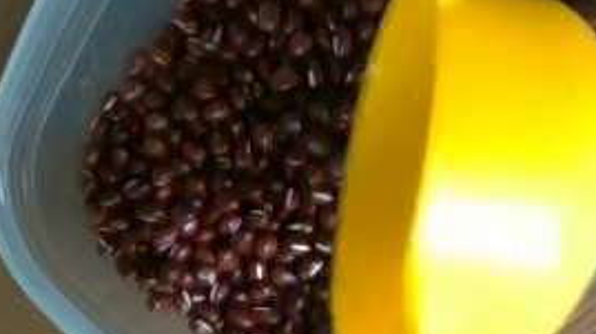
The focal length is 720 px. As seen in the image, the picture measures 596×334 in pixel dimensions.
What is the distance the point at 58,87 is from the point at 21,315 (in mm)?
141

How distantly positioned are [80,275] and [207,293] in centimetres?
3.4

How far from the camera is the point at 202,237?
0.19 meters

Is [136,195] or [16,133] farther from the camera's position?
[136,195]

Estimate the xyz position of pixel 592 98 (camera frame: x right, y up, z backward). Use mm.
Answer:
(39, 9, -105)

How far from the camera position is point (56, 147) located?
0.17m

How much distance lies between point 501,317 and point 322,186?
0.08m

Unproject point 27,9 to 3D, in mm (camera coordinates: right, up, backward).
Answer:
(-89, 52, -234)

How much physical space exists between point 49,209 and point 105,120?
2.7 centimetres

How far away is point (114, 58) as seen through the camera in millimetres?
173

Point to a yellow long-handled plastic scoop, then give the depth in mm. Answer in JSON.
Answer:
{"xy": [484, 184], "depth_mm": 100}

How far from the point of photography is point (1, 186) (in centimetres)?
16.5

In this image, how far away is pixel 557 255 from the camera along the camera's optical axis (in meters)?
0.10

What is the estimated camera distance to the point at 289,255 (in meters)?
0.18

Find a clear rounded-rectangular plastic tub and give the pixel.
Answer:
(29,140)

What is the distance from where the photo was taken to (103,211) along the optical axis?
0.603 feet

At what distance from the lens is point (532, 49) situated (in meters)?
0.11

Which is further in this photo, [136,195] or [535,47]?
[136,195]

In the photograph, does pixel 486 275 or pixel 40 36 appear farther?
pixel 40 36
